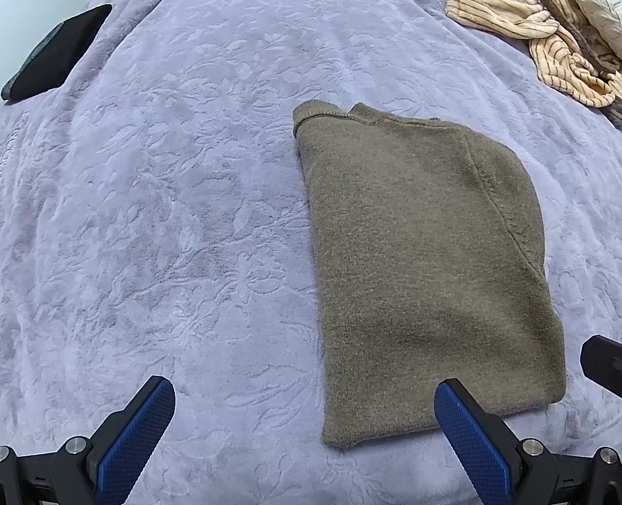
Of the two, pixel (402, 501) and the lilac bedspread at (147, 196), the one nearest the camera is pixel (402, 501).
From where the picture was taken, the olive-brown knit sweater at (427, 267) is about 20.8 cm away.
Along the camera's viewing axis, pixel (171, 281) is 25.6 cm out.
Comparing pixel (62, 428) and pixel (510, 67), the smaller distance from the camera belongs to pixel (62, 428).
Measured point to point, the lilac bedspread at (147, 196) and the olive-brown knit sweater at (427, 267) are 27.2 cm apart.
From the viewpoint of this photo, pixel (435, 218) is 23.1 cm away.
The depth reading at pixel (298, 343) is 23.5 cm.
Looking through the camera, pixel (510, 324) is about 20.1 cm away.
